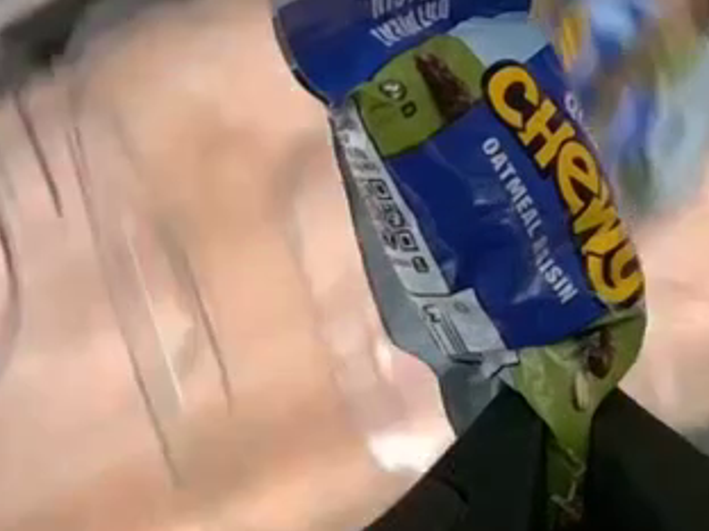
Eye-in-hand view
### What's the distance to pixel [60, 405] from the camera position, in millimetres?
353mm

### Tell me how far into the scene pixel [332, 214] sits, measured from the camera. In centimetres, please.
31.7cm

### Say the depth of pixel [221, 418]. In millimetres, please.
320mm

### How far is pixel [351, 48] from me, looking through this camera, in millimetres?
95mm

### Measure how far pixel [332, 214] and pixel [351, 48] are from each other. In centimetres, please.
22.2cm

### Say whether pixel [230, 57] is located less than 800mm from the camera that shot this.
Yes

